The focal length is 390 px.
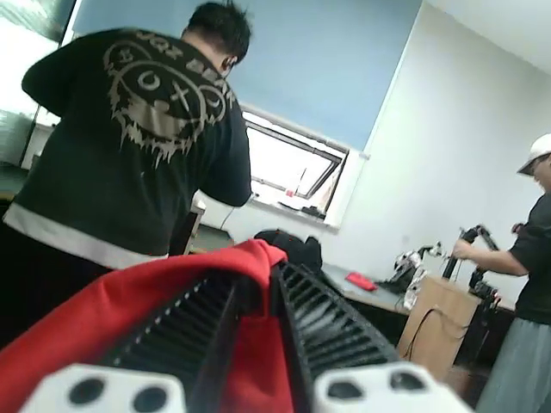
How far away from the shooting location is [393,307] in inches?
81.60

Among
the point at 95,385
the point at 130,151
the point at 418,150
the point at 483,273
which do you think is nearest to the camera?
the point at 95,385

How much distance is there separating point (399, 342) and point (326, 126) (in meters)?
1.327

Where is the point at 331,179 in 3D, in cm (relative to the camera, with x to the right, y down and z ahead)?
(30.0, -17.8, 250.5)

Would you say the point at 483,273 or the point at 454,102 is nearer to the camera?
the point at 483,273

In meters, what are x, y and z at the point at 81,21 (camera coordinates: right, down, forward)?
(-1.095, -1.002, 2.096)

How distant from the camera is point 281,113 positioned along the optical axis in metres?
2.374

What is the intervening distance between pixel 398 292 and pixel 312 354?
97.89 inches

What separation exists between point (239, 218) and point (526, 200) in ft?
6.751

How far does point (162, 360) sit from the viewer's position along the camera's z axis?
84mm

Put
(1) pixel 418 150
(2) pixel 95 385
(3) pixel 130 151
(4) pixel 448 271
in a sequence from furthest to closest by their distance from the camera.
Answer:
(1) pixel 418 150
(4) pixel 448 271
(3) pixel 130 151
(2) pixel 95 385

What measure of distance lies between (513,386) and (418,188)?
1.355 metres

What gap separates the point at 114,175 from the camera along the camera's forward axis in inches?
38.20

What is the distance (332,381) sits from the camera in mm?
75

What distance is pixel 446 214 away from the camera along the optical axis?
2678 millimetres

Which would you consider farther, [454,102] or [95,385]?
[454,102]

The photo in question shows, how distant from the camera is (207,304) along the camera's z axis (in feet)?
0.344

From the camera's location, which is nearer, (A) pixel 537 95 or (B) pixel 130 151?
(B) pixel 130 151

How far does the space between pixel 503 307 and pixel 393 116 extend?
1311 millimetres

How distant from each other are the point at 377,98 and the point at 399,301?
1263 mm

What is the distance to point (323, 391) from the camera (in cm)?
7.3

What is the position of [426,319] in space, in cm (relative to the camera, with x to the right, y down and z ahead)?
(70.0, 55.6, 192.0)

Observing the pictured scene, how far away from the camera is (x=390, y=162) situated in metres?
2.563
